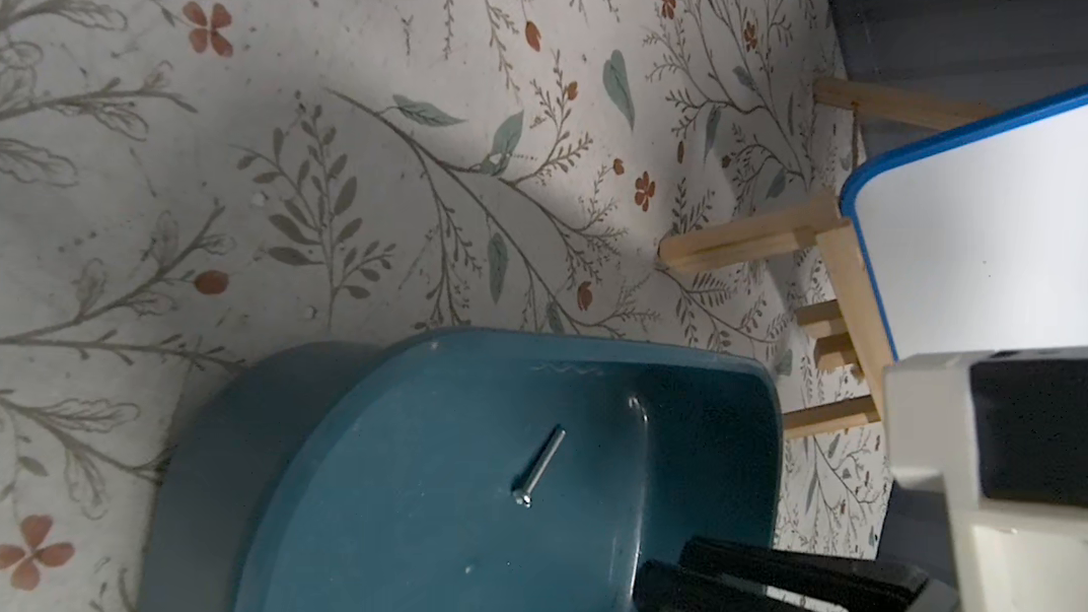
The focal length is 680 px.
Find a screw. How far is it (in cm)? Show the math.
Location: (532, 476)
Endpoints: (518, 504), (555, 426)
Size in the image = sqrt((555 - 518)^2 + (504 - 426)^2) = 86 px
Actual size ≈ 3.2 cm
Depth = focal length * actual size / size in the image = 680 * 3.2 / 86 = 25.3 cm
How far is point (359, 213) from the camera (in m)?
0.198
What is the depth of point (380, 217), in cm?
20.4
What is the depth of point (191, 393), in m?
0.166
